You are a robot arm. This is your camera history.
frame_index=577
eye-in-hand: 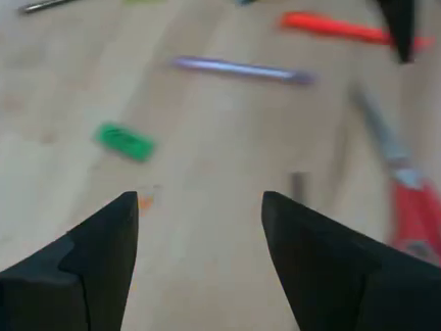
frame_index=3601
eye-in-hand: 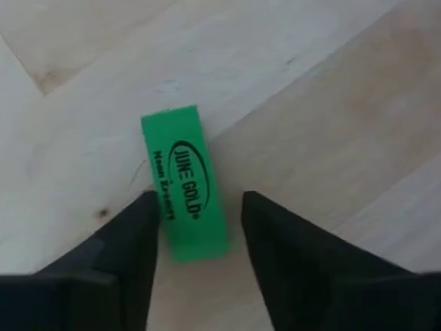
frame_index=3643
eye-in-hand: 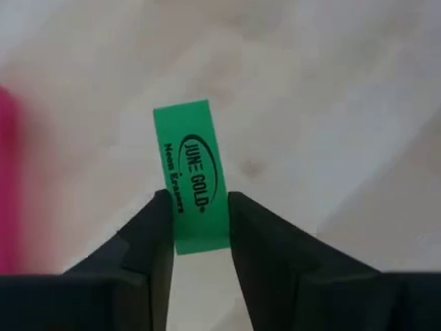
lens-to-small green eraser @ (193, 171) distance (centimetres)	10.2
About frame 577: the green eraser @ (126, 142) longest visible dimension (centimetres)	5.3
